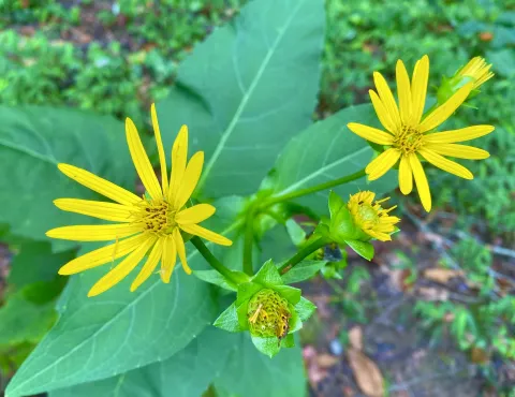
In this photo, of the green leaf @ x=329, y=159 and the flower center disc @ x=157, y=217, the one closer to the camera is the flower center disc.
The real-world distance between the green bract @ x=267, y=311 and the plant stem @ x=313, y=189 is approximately 6 centimetres.
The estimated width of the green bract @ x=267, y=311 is 3 centimetres.
